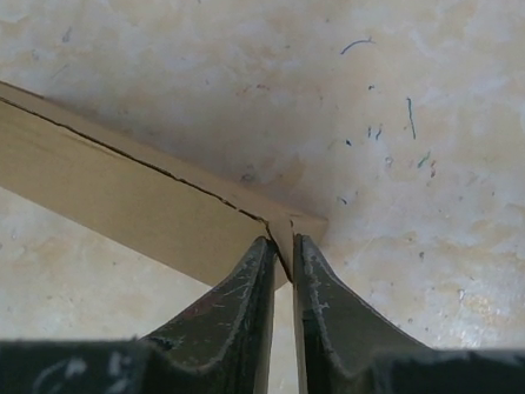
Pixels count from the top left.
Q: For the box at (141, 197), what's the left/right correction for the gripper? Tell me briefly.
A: It's 48 millimeters left.
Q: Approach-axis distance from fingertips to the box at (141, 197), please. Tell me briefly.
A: That'd be 25 millimeters.
